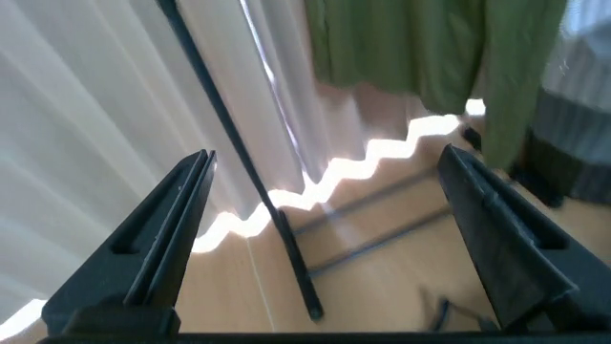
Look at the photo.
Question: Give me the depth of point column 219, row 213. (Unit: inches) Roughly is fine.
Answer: ~42 inches

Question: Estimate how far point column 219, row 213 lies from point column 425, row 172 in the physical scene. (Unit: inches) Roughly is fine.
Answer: ~28 inches

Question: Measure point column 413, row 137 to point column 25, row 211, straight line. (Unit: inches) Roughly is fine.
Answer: ~47 inches

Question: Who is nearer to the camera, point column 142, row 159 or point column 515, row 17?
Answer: point column 515, row 17

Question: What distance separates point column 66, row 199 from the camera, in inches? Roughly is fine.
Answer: ~32 inches

